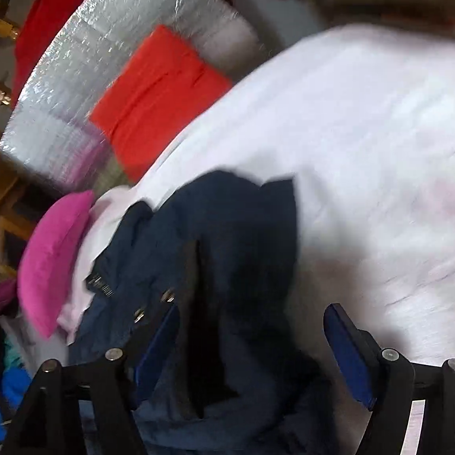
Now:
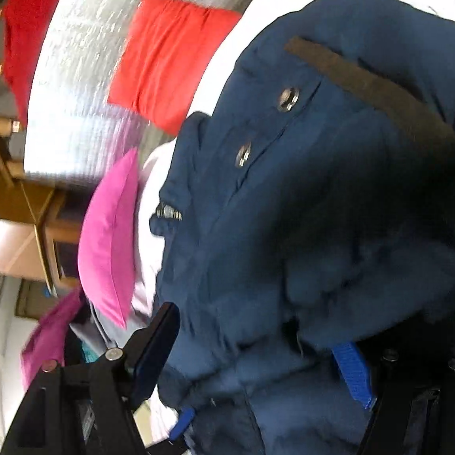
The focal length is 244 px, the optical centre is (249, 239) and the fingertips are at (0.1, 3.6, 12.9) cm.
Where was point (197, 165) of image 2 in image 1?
[127, 262]
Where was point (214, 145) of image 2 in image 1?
[141, 258]
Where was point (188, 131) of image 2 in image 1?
[127, 223]
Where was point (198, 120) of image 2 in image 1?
[138, 216]
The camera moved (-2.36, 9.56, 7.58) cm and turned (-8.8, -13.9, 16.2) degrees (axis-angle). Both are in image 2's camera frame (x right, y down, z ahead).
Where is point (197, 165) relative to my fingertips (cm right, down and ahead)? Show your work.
In image 1: (127, 262)
Lens distortion: too large to triangulate
Depth by eye ~ 24.7 cm
Right of the camera ~ -5.5 cm
Down from the camera ~ -7.8 cm
Offset = (right, down, depth) - fingertips = (-5.5, -7.8, 24.7) - (0.1, 3.6, 12.9) = (-5.6, -11.4, 11.8) cm
If I closed now, would that point be between the fingertips? no
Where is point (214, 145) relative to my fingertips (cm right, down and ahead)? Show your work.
In image 1: (141, 258)
Lens distortion: too large to triangulate
Depth by eye ~ 21.9 cm
Right of the camera ~ -3.3 cm
Down from the camera ~ -9.0 cm
Offset = (right, down, depth) - fingertips = (-3.3, -9.0, 21.9) - (0.1, 3.6, 12.9) = (-3.4, -12.6, 9.0) cm
If I closed now, would that point be between the fingertips? no
